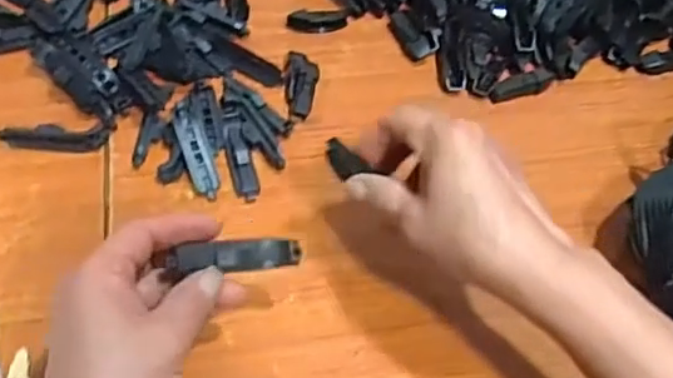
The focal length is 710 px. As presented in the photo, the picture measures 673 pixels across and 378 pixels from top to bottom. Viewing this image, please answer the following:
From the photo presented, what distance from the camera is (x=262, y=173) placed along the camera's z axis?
0.508 metres

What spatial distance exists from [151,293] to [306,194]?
0.148m

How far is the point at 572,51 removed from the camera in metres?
0.589

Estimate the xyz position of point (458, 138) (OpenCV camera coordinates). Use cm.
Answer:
(6.2, -2.6, 36.4)

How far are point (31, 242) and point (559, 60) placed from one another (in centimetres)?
42.5

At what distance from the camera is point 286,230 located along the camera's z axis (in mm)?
478

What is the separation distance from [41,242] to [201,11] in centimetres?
23.2

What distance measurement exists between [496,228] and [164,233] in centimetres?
16.9

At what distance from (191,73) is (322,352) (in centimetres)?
23.1

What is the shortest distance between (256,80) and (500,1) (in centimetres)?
22.5

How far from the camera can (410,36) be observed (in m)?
0.587

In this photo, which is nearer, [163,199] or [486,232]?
[486,232]

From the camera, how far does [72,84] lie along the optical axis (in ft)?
1.667

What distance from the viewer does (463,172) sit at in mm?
357

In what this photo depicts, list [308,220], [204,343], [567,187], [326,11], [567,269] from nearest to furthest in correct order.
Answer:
[567,269] < [204,343] < [308,220] < [567,187] < [326,11]

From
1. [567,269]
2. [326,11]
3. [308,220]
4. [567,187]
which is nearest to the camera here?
[567,269]

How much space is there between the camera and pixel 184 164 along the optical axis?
0.489 metres

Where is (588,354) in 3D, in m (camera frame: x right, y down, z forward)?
(0.114, 0.075, 0.337)

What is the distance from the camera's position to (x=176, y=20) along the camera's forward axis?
0.572 metres

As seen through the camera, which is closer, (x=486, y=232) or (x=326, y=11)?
(x=486, y=232)

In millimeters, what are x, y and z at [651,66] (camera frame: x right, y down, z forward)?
(260, -102, 601)

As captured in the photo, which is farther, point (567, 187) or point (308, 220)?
point (567, 187)

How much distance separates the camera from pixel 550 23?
592 mm
